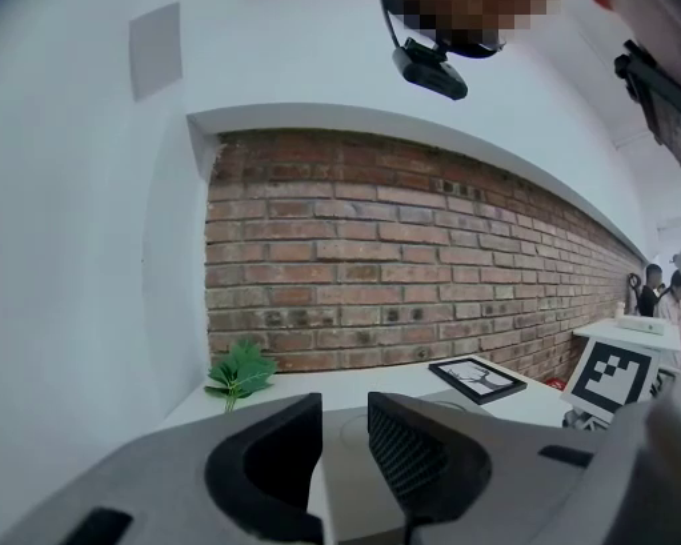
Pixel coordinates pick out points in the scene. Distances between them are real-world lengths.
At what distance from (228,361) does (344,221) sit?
1.455 feet

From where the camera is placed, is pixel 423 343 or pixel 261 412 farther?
pixel 423 343

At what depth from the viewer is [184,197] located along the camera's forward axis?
0.403m

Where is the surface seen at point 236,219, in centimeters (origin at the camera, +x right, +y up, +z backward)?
(-27.5, 14.7, -50.2)

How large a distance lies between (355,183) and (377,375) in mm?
530

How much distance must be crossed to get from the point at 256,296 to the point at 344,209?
1.076 feet

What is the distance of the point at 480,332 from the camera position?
57.6 cm

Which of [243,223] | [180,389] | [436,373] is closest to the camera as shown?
[180,389]

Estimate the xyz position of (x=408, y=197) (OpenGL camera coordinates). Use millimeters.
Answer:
(202, 228, -578)

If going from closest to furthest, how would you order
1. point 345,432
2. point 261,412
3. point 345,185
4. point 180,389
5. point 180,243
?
point 261,412 → point 345,432 → point 180,389 → point 180,243 → point 345,185

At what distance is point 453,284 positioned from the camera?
57.5cm

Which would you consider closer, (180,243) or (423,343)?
(180,243)

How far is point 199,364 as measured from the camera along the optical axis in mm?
405

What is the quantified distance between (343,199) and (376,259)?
7.50 inches

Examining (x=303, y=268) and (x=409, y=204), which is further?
(x=409, y=204)

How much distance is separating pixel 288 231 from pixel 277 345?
30.0 cm

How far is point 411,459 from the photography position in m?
0.054

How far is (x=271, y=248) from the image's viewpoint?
1.664 feet

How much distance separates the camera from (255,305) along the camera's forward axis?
0.487m

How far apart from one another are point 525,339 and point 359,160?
91.1 centimetres

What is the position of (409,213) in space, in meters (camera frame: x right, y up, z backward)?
(0.204, 0.177, -0.574)

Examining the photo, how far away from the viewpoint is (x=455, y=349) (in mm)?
556

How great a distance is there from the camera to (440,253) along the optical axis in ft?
1.891
